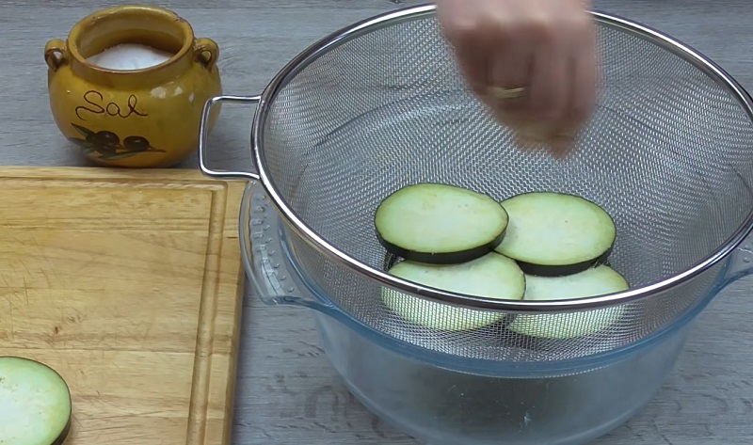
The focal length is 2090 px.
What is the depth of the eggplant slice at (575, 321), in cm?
119.2
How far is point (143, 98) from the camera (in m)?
1.274
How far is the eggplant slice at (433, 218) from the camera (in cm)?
122.4
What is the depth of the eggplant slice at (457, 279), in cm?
119.3
